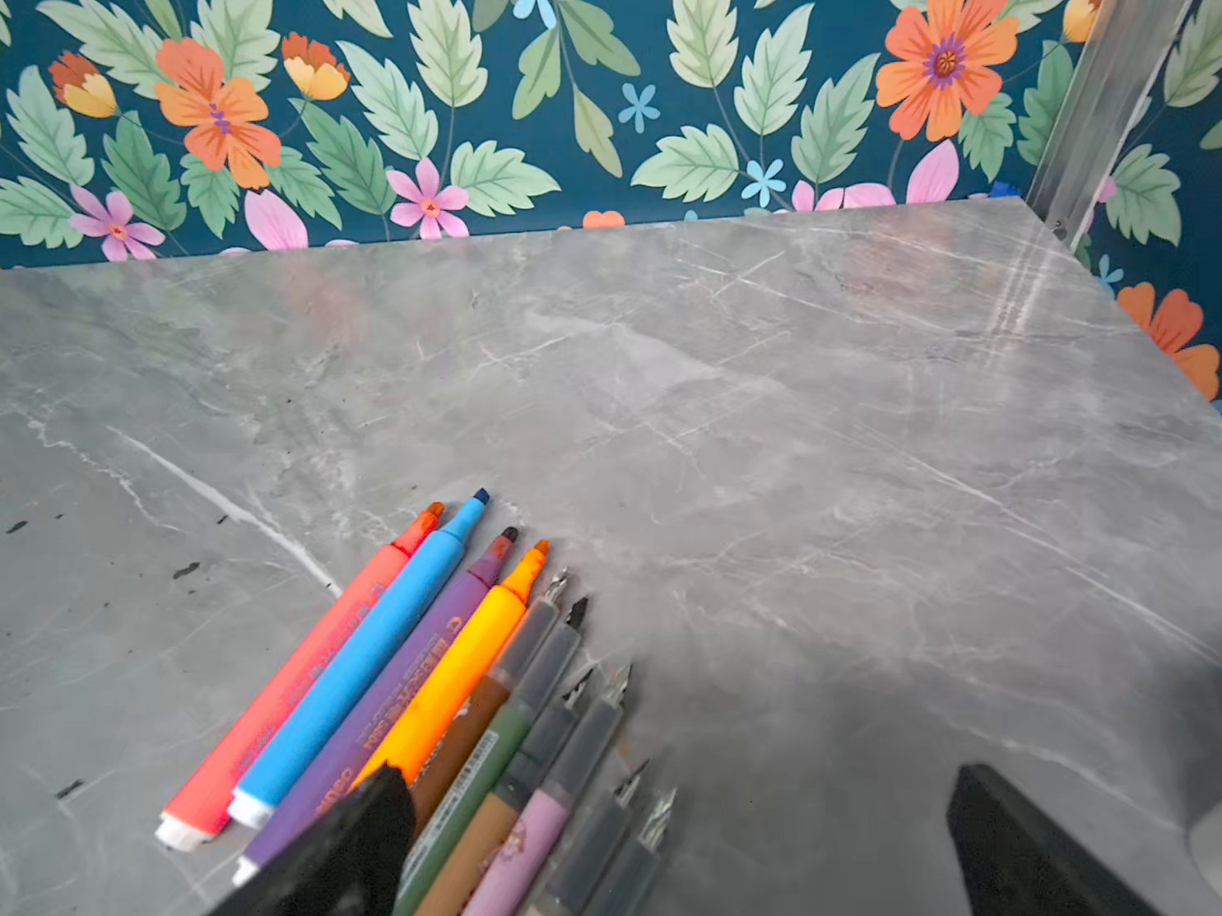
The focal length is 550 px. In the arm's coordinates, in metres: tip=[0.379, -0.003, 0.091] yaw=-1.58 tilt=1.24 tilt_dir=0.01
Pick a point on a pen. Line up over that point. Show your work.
Pen: pixel (193, 820)
Spot straight below the gripper: (693, 890)
Gap right in the picture: about -0.141 m
Gap up in the picture: about 0.016 m
Picture right, in the arm's axes = (cos(yaw), sin(yaw)) = (cos(-1.58), sin(-1.58)) = (-0.009, -1.000)
Picture up, in the arm's axes = (-sin(yaw), cos(yaw)) = (1.000, -0.009)
Move = gap right * picture right + gap up * picture up = -0.141 * (-0.009, -1.000) + 0.016 * (1.000, -0.009) = (0.017, 0.141) m
Goal = tip + move = (0.379, -0.003) + (0.017, 0.141) = (0.396, 0.138) m
Distance to move = sqrt(0.017^2 + 0.141^2) = 0.142 m
Lined up before the move (within 0.02 m)? 0.142 >= 0.02, so no
